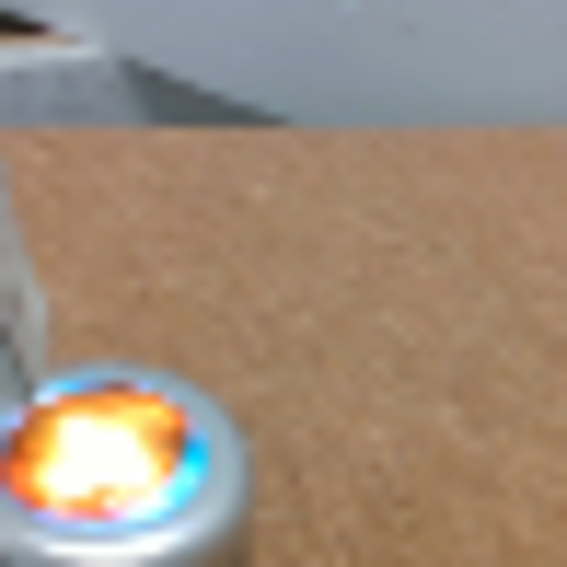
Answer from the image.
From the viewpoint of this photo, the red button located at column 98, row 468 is 0.26m away.
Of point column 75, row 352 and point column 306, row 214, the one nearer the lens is point column 75, row 352.
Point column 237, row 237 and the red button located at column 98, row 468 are 0.16m apart.
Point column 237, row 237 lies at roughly 0.41m from the camera.
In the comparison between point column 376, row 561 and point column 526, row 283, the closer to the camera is point column 376, row 561.
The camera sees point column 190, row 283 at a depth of 0.39m.
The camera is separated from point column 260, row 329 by 0.37m.
